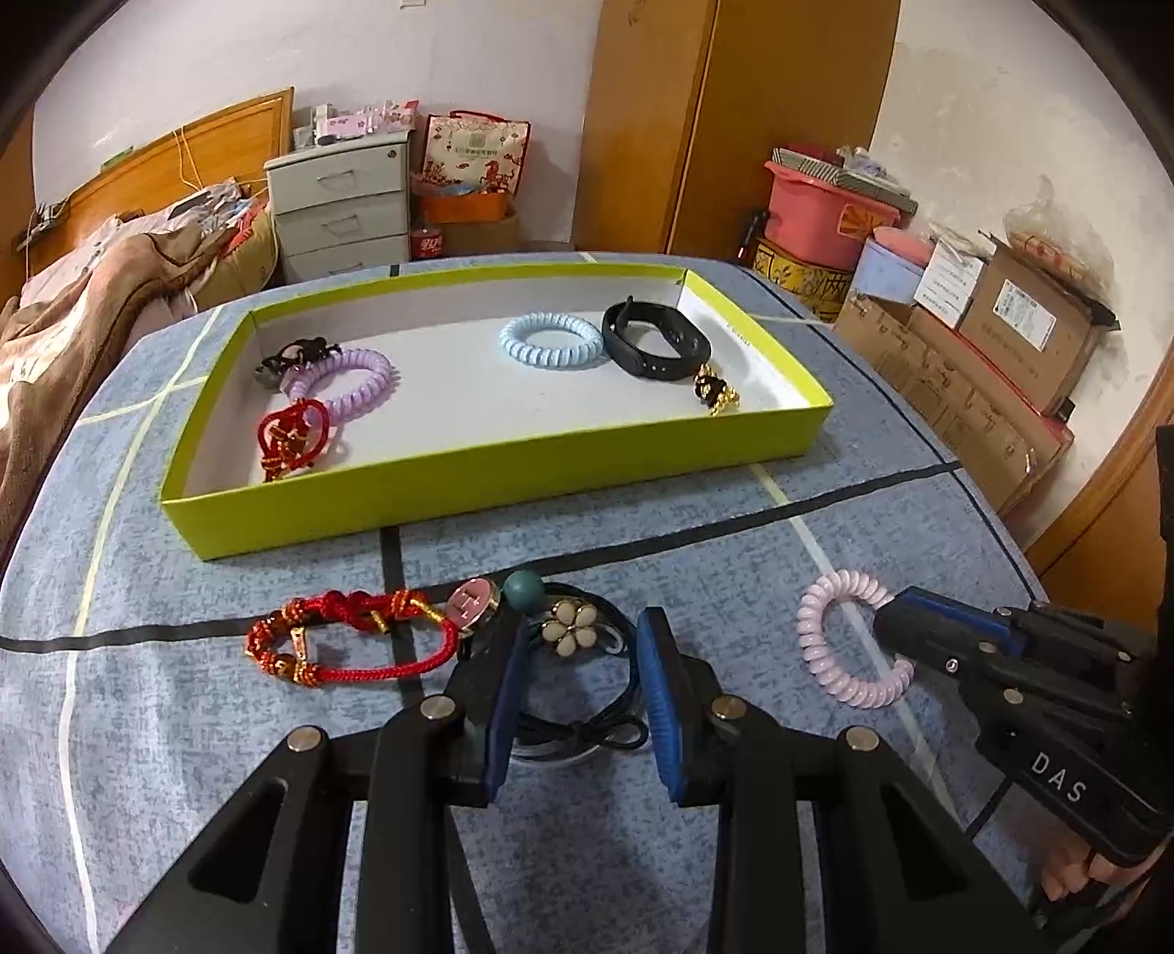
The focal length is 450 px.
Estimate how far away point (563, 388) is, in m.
0.206
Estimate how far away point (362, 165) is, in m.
0.803
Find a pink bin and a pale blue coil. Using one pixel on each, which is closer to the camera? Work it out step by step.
Pink bin: at (821, 223), depth ≈ 73.3 cm
Pale blue coil: at (511, 339), depth ≈ 21.7 cm
Compare the depths: 21.7 < 73.3
Closer to the camera: pale blue coil
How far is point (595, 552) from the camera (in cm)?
15.1
